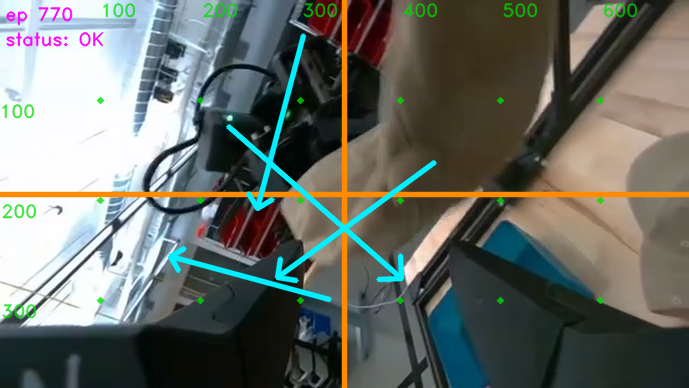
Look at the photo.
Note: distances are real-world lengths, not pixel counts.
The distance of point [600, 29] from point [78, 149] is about 446 centimeters.
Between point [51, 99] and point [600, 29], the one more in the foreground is point [600, 29].
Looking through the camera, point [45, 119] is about 306 centimeters away.
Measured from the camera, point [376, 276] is 343 centimeters away.
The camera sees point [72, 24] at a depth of 296 centimeters.
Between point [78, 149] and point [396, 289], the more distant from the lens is point [78, 149].
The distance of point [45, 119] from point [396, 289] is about 344 centimeters.
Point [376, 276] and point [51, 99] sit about 336 centimeters from each other.
